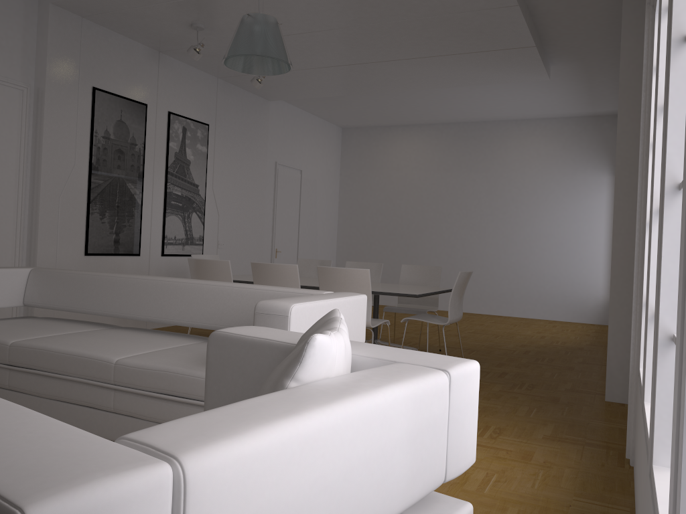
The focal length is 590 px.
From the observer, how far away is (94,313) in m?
3.72

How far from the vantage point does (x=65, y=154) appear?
5972 mm

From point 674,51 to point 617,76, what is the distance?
694 cm

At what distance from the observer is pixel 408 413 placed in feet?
3.69

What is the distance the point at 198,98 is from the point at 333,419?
24.3 feet

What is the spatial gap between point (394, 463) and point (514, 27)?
5.60 meters

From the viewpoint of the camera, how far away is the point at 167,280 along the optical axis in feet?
11.6

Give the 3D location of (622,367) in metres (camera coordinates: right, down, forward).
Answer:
(2.13, 0.94, 4.53)

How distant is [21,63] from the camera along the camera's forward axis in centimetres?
568

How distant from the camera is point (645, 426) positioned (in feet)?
6.99

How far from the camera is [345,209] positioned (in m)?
12.0

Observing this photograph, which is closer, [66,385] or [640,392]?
[640,392]

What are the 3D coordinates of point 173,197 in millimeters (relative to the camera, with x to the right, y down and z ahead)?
(-2110, -582, 7381)

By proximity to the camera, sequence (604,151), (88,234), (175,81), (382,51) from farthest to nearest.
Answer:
(604,151), (175,81), (382,51), (88,234)

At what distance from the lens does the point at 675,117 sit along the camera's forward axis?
5.33 ft

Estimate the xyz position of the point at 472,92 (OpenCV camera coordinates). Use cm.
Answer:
(194, -228, 888)

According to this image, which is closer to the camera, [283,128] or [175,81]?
[175,81]

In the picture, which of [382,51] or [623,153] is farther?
[382,51]

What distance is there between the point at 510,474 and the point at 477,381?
1829 mm

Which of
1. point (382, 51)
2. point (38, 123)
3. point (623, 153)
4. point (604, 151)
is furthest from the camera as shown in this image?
point (604, 151)

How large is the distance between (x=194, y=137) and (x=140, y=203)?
1287 mm

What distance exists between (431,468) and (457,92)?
8.32 meters

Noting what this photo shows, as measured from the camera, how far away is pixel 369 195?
11.7 metres
